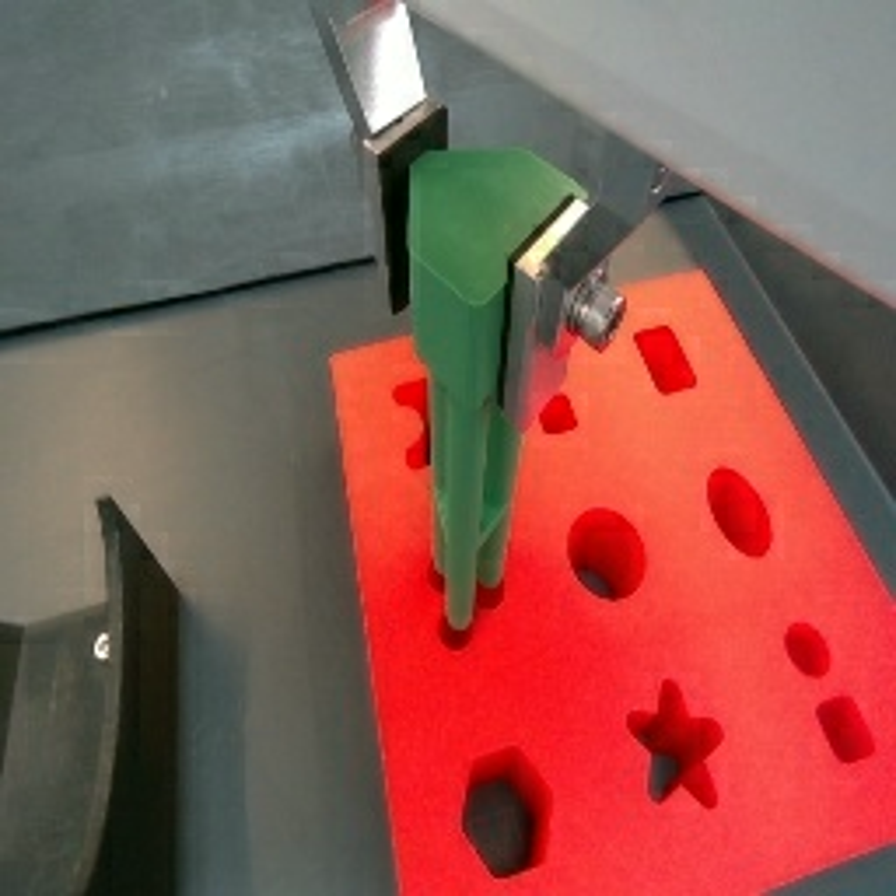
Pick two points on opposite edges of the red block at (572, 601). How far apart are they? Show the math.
Actual size ≈ 22.4 cm
Edges: (369, 628), (865, 563)
Size in pixels = √((865 - 369)² + (628 - 563)²) = 500 px
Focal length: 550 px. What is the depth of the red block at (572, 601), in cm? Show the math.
Depth = focal length × actual size / size in pixels = 550 × 22.4 / 500 = 24.6 cm
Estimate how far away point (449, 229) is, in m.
0.12
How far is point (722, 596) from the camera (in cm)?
23.9
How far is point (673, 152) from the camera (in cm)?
7.0
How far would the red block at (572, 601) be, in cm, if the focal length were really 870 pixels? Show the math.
Depth = focal length × actual size / size in pixels = 870 × 22.4 / 500 = 39.0 cm
